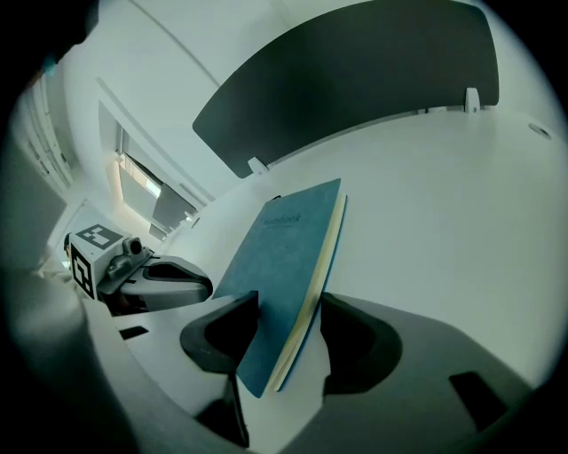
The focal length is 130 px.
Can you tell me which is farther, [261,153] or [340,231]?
[261,153]

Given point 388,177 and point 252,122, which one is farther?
point 252,122

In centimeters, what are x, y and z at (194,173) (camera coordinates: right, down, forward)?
(-47.8, -28.3, 59.1)

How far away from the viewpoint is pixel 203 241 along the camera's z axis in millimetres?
375

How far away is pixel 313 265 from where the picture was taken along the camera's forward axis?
0.390 feet

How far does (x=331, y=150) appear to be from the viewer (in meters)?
0.27

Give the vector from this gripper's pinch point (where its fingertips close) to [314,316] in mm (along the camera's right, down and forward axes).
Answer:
(34, 32, 7)

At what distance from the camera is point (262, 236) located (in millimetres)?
181

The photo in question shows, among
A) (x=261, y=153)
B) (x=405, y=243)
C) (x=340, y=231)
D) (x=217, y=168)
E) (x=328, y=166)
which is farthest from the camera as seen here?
(x=217, y=168)

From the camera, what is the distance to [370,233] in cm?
12.3

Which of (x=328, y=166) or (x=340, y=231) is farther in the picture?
(x=328, y=166)

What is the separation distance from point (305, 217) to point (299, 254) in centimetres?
4.2

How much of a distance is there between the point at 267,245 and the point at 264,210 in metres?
0.09

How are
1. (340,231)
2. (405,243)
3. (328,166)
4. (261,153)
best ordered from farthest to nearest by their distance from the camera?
(261,153)
(328,166)
(340,231)
(405,243)

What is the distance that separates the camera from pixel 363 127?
248mm

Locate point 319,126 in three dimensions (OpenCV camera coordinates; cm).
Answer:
(7.7, -23.8, 26.6)

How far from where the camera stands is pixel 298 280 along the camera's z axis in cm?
11.4

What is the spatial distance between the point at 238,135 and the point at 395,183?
0.38 m

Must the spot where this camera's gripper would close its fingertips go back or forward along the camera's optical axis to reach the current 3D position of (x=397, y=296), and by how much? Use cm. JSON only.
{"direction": "back", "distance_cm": 2.6}

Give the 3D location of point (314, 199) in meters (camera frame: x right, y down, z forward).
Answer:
(0.034, -0.034, 0.158)

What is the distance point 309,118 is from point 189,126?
49.1 cm

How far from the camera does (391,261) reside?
0.322ft

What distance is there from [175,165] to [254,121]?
0.58 metres

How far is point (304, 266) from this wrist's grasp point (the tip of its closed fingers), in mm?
33

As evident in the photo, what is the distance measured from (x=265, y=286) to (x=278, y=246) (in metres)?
0.05

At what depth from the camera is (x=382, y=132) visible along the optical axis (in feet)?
0.68

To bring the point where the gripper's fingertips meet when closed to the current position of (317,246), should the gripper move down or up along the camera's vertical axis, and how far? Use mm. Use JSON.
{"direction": "up", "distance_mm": 35}
